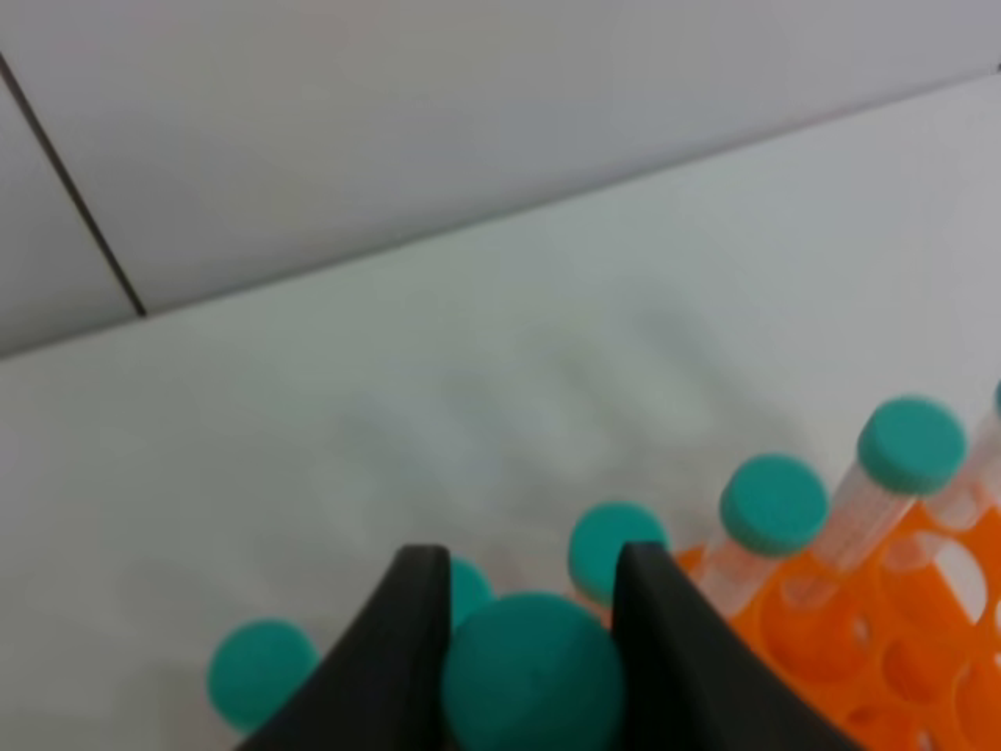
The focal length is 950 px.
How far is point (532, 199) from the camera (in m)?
0.398
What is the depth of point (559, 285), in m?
0.370
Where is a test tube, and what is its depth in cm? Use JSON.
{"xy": [773, 501], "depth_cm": 19.4}
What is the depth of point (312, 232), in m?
0.367
